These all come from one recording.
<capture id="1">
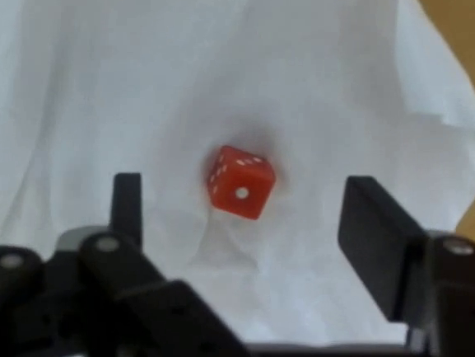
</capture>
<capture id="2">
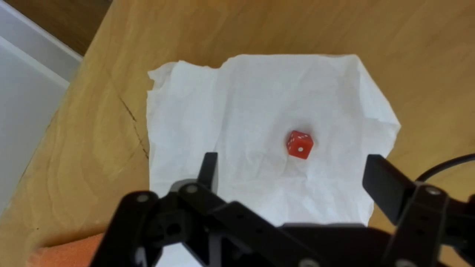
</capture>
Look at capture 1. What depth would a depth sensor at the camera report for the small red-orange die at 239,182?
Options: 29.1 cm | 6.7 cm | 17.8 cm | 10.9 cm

17.8 cm

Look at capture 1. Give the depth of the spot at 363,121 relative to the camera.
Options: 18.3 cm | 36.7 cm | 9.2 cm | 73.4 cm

18.3 cm

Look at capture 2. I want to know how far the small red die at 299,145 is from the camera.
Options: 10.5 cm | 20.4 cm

20.4 cm

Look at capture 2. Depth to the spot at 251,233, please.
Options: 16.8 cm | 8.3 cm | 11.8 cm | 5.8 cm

8.3 cm

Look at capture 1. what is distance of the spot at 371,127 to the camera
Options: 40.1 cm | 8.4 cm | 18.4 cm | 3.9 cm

18.4 cm

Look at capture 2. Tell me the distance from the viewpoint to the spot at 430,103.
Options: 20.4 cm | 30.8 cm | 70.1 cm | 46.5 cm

20.4 cm

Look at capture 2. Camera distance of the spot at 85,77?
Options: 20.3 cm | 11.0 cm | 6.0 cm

20.3 cm

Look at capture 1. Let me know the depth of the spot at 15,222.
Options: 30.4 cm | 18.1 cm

18.1 cm

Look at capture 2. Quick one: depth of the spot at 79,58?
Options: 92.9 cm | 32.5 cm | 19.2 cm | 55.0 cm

92.9 cm

